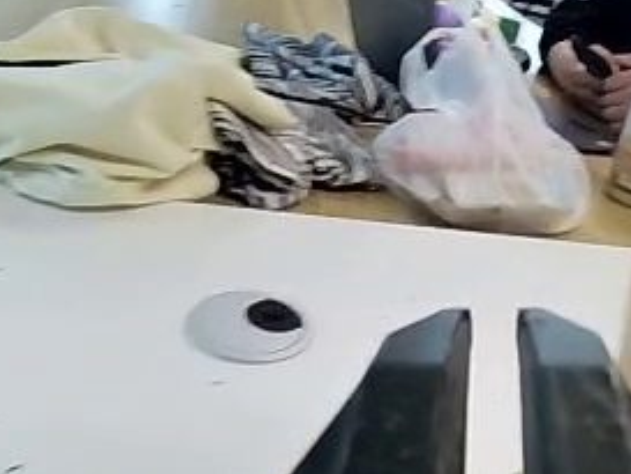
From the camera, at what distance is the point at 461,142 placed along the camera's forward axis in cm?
52.6

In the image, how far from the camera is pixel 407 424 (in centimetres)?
7.0

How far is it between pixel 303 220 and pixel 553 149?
0.736 feet

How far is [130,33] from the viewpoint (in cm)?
44.2

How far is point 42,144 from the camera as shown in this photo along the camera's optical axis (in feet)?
1.39

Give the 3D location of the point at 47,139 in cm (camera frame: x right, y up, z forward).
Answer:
(-13.9, 5.1, 42.2)

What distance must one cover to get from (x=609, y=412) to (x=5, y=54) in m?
0.43

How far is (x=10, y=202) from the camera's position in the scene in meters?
0.39

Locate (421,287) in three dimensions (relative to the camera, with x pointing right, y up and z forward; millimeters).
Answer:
(57, -28, 373)

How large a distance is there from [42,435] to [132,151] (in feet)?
0.66

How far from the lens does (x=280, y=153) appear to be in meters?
0.47

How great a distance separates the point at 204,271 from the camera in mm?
359

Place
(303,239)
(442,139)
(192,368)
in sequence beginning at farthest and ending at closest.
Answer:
(442,139), (303,239), (192,368)

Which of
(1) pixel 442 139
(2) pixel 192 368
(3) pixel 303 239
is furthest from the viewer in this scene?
(1) pixel 442 139

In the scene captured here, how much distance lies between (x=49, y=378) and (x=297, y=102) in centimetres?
30.6

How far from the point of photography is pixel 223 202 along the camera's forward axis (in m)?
0.44

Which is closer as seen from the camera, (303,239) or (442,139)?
(303,239)

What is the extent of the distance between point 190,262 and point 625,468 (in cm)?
31.6

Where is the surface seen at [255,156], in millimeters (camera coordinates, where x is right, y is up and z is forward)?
(-35, 50, 458)

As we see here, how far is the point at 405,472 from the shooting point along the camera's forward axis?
0.07 m

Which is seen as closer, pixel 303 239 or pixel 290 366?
pixel 290 366

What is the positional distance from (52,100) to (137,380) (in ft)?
0.64
